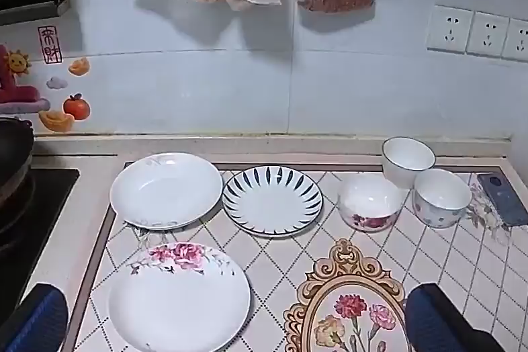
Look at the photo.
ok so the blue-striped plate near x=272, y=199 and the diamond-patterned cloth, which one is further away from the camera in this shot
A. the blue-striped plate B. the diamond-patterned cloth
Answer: A. the blue-striped plate
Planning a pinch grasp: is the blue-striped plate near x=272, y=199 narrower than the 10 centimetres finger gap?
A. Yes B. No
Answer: B. No
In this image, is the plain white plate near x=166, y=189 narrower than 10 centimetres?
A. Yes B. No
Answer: B. No
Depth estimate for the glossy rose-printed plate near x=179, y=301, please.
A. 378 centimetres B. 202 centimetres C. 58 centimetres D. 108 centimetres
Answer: C. 58 centimetres
